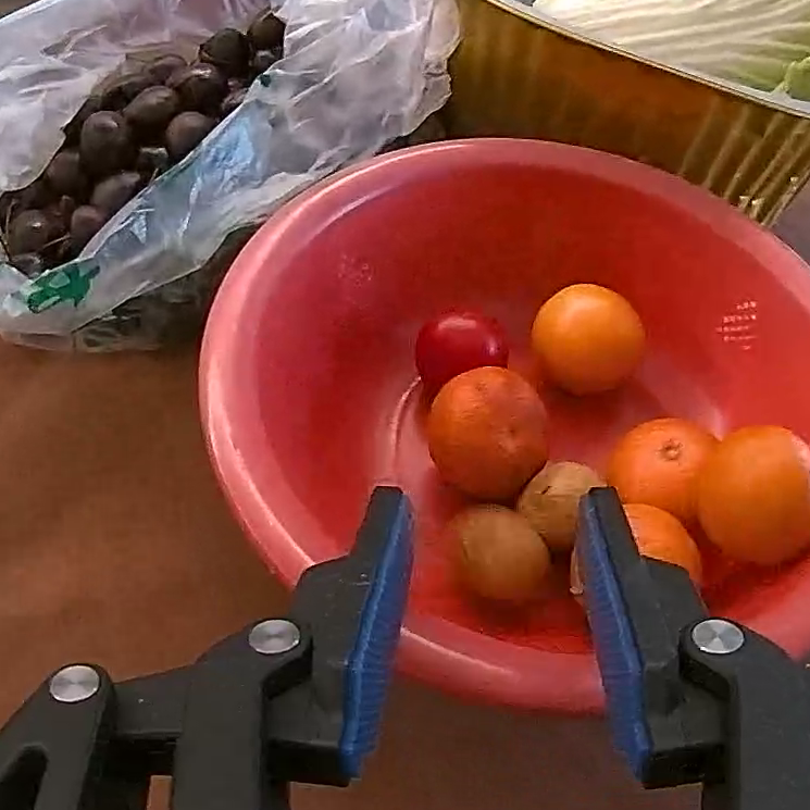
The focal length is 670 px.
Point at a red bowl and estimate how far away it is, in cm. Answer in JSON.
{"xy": [310, 400], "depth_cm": 18.2}
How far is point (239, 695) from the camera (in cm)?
6.7
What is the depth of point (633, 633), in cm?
8.0
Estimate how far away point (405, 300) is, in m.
0.226
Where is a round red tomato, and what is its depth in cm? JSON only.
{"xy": [461, 341], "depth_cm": 20.9}
